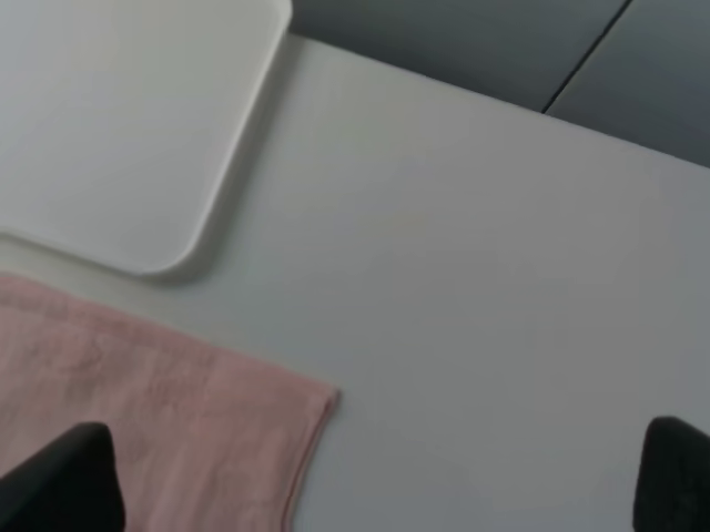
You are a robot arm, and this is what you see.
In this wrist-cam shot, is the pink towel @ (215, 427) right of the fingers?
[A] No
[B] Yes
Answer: [A] No
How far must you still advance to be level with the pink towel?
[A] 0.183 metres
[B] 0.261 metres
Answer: [B] 0.261 metres
